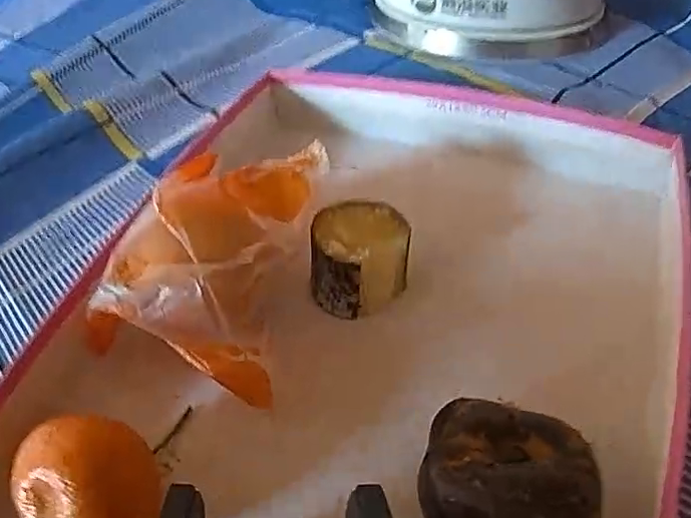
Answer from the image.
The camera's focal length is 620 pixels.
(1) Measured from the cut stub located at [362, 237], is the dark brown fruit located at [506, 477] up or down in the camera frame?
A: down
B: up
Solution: A
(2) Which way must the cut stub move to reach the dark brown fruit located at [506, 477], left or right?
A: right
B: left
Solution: A
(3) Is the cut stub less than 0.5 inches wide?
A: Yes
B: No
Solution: B
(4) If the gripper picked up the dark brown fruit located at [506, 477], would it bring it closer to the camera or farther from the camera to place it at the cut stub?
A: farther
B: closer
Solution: A
